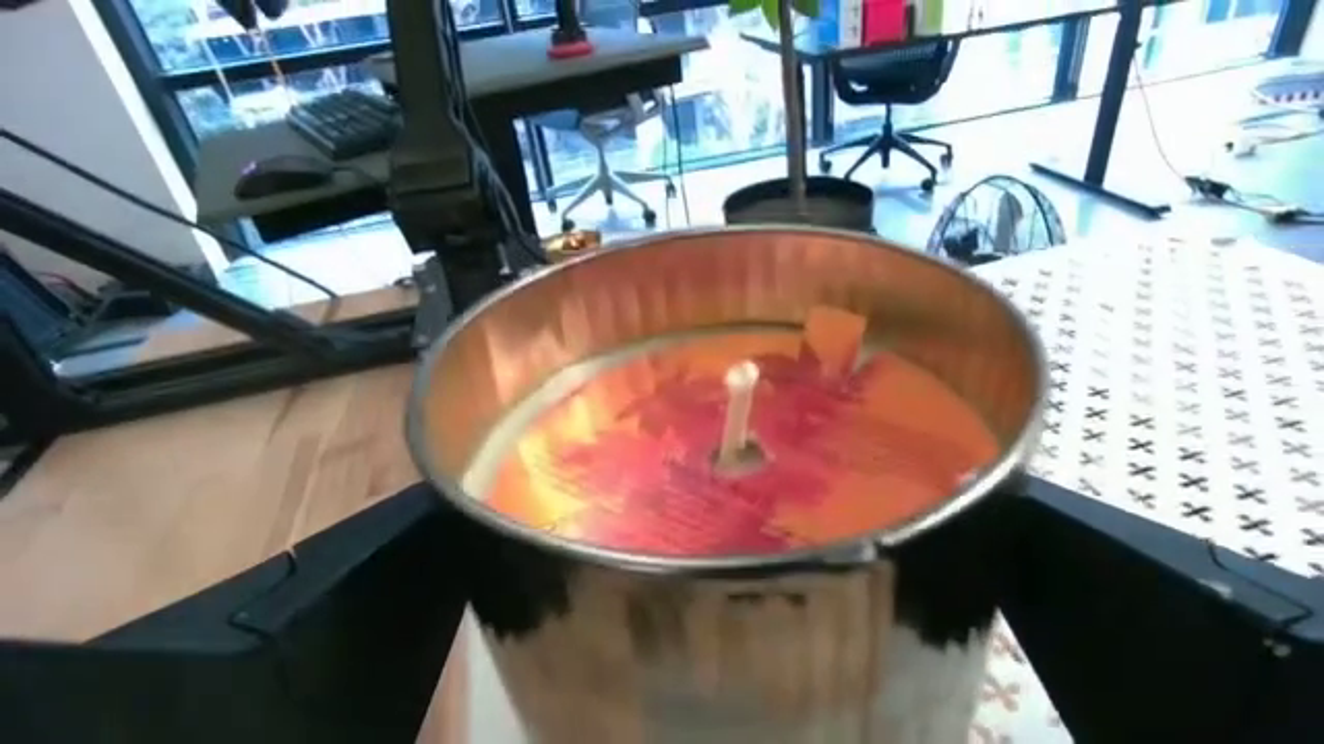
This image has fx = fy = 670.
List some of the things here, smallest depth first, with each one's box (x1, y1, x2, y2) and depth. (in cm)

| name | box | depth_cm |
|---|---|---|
| black plant pot | [724, 176, 873, 234] | 52.6 |
| black computer mouse | [234, 155, 335, 198] | 88.6 |
| black desk | [194, 29, 708, 240] | 98.3 |
| round black fan | [927, 176, 1065, 267] | 160.7 |
| office chair | [819, 39, 960, 192] | 288.4 |

